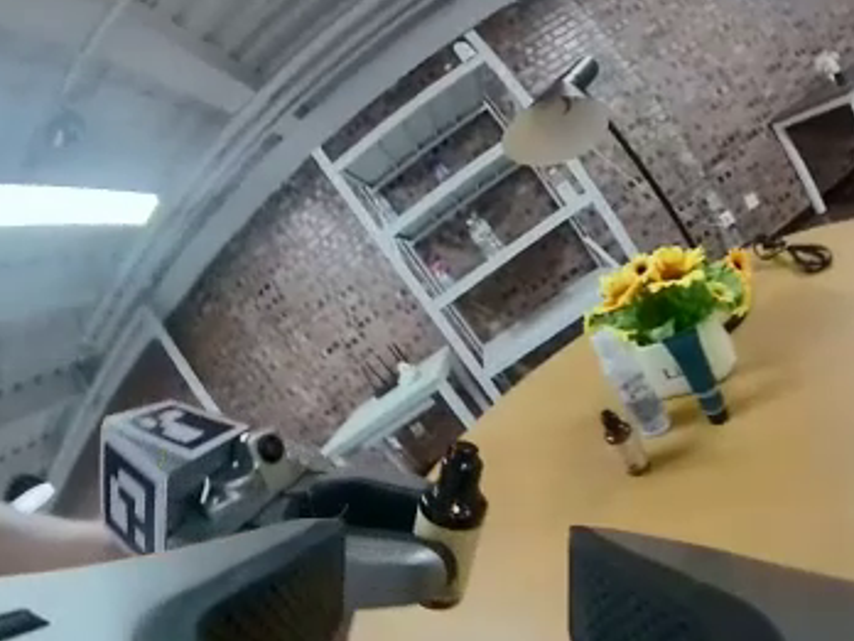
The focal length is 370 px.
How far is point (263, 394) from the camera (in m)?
2.88
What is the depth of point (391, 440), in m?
2.75
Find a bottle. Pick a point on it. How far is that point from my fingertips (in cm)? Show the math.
Where the fingertips would meet: pixel (425, 518), depth: about 10.7 cm
Bottle: pixel (452, 507), depth: about 14.9 cm
Ahead = object depth - fingertip depth = 14.9 - 10.7 = 4.2 cm
Right of the fingertips: about 0.9 cm
Down from the fingertips: about 1.6 cm
Straight-line distance = sqrt(ahead^2 + right^2 + down^2) = sqrt(4.2^2 + 0.9^2 + 1.6^2) = 4.6 cm
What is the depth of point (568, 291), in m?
2.20
